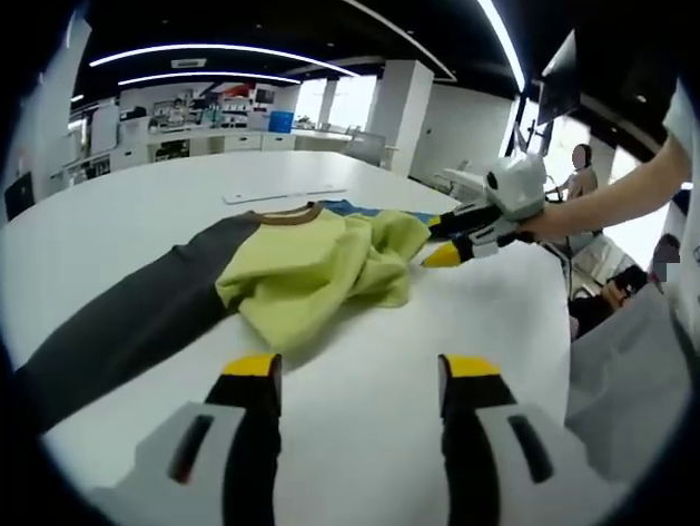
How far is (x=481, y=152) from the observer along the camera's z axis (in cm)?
380.0

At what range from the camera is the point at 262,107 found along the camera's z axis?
4109 mm

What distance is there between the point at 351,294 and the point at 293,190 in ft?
1.158

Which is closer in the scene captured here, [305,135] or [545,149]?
[545,149]

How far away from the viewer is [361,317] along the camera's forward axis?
23.1 centimetres

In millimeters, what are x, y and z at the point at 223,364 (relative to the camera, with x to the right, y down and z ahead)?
(-99, 79, 150)

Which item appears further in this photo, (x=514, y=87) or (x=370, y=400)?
(x=514, y=87)

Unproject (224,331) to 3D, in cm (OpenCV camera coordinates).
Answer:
(-10.9, 6.0, 17.6)

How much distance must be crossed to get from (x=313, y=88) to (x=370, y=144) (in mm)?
4807

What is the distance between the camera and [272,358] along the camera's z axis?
10.4 centimetres

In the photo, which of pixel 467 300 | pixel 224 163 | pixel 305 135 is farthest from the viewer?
pixel 305 135

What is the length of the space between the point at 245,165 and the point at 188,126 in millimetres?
5751

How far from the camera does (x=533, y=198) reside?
207 millimetres

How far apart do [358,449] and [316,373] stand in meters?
0.070

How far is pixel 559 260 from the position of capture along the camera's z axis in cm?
53.6

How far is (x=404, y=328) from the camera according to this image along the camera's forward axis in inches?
8.93

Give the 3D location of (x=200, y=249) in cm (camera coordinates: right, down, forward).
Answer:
(-18.3, -1.6, 24.5)

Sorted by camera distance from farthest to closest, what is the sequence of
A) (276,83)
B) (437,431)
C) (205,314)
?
1. (276,83)
2. (205,314)
3. (437,431)

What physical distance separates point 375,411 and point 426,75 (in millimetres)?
5112

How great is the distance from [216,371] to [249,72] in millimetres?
7358

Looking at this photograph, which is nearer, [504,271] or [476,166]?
[504,271]

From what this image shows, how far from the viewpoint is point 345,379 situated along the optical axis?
0.553ft

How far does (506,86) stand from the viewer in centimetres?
271.7
